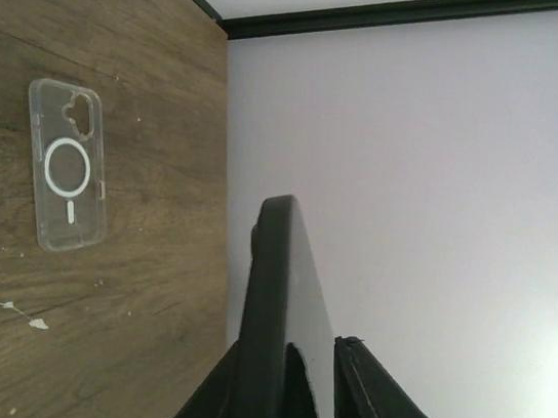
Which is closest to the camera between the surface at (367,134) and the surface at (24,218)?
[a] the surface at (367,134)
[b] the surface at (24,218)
b
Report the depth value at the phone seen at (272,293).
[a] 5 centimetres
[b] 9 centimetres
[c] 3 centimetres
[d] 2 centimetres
b
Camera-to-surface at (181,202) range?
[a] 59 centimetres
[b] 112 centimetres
a
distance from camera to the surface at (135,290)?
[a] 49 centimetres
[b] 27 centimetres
a
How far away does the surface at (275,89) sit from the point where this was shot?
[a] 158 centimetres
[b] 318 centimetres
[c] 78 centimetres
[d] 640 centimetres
c
